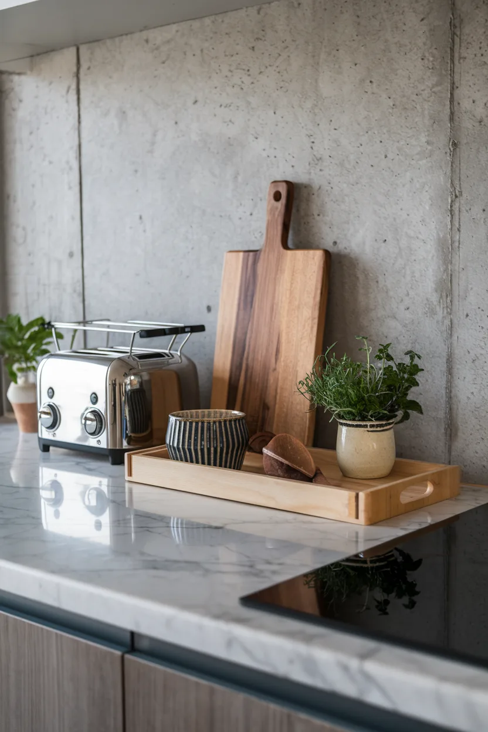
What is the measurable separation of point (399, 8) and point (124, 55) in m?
0.63

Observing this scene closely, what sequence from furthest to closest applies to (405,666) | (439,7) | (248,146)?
(248,146) → (439,7) → (405,666)

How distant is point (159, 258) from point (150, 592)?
0.99 m

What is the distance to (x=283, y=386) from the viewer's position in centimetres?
143

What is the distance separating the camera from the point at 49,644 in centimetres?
87

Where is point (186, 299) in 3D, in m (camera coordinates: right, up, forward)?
(-0.12, 0.14, 1.64)

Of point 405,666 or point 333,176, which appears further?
point 333,176

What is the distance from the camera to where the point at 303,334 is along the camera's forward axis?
1.40 m

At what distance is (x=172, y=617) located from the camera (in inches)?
29.7

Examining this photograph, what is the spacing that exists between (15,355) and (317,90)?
0.90m

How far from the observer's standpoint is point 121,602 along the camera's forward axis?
792mm

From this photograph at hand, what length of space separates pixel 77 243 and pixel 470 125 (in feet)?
3.08

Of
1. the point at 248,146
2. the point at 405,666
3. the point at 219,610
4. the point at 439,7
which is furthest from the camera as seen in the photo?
the point at 248,146

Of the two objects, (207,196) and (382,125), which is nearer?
(382,125)

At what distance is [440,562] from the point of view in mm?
917

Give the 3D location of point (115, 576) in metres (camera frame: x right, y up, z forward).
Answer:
(-0.14, -0.22, 0.84)

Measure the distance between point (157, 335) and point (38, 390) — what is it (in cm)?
28

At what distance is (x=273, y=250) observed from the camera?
1.45 m

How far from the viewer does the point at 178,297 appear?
5.42 feet

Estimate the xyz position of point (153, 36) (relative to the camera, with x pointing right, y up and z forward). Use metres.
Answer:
(-0.18, 0.67, 1.63)

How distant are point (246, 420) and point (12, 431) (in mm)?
637

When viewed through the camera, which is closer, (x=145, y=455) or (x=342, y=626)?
(x=342, y=626)

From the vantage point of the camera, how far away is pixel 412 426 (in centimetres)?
136
